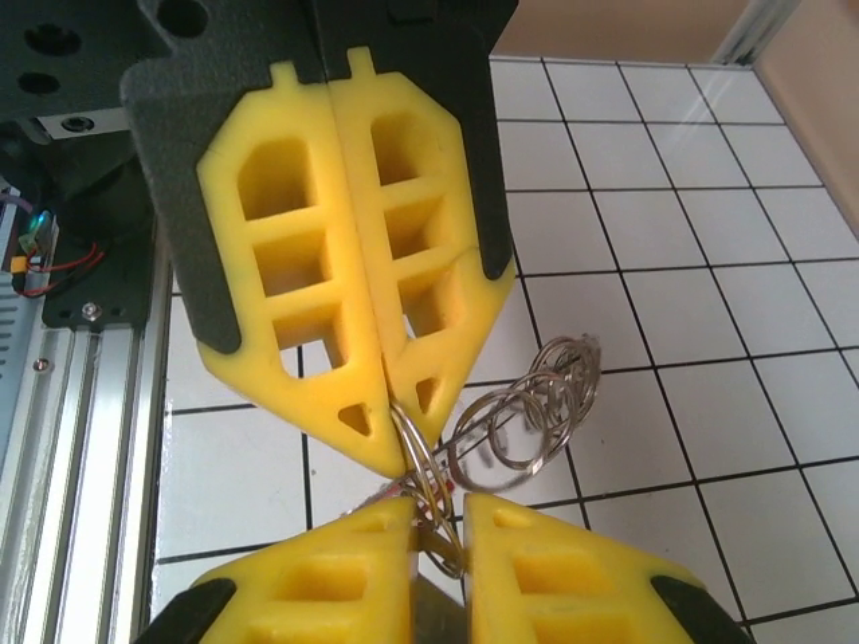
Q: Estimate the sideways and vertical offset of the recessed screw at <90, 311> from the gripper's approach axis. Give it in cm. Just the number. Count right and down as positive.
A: [-25.6, 9.2]
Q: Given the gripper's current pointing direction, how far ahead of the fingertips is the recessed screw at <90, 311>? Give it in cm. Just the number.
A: 28.8
